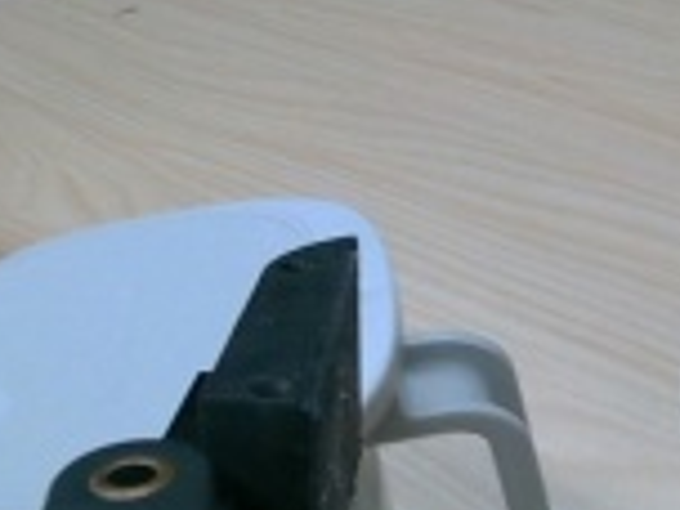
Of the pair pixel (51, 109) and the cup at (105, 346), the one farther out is pixel (51, 109).
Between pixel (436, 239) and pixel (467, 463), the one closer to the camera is pixel (467, 463).
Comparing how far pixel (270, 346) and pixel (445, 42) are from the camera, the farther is pixel (445, 42).
